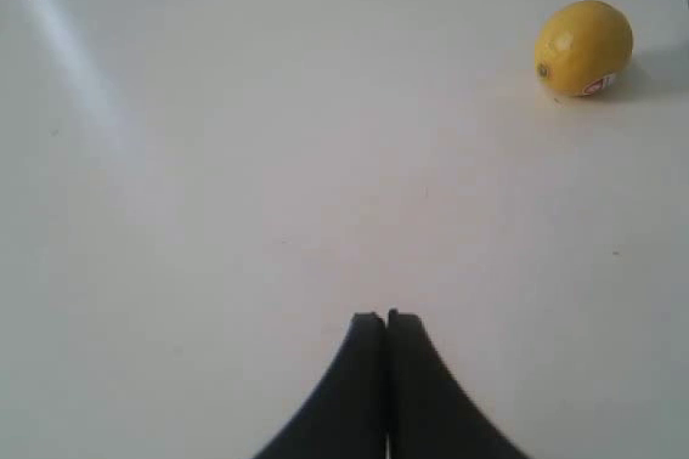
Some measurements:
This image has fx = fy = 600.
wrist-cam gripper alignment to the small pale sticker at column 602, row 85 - right by 14.1 cm, up by 0.4 cm
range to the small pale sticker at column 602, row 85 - 38.3 cm
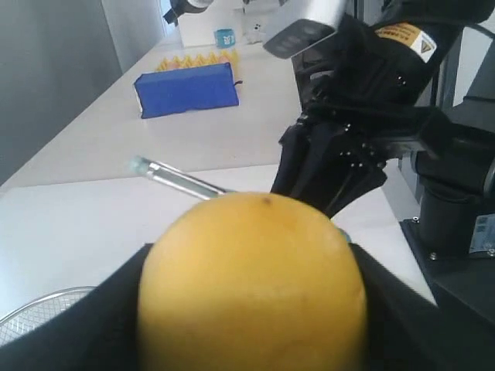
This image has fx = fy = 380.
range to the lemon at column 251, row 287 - 7.8 cm
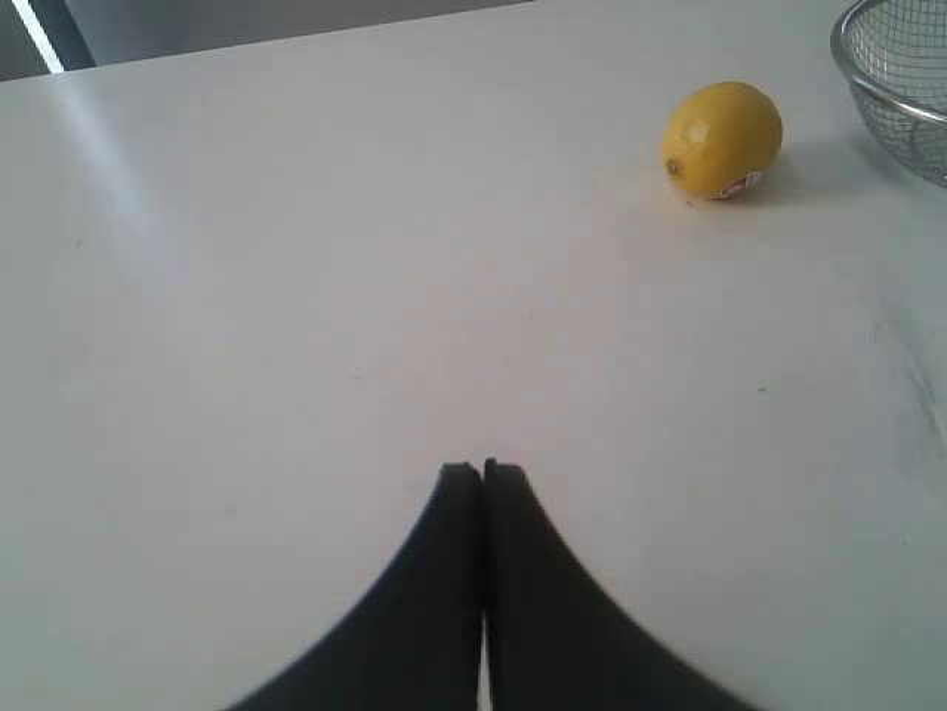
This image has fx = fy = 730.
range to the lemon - 36.1 cm
